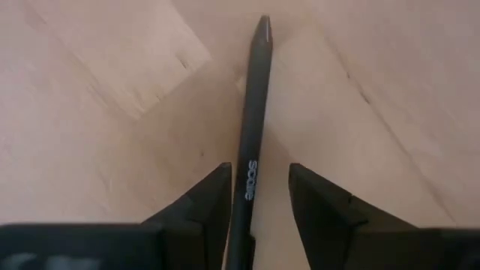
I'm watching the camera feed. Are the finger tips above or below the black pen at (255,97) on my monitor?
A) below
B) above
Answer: A
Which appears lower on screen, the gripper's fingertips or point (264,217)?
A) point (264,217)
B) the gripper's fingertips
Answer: A
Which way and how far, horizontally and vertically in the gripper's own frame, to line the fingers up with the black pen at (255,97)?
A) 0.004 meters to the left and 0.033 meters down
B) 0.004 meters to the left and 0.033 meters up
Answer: B
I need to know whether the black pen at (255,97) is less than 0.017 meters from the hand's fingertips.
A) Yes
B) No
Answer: B
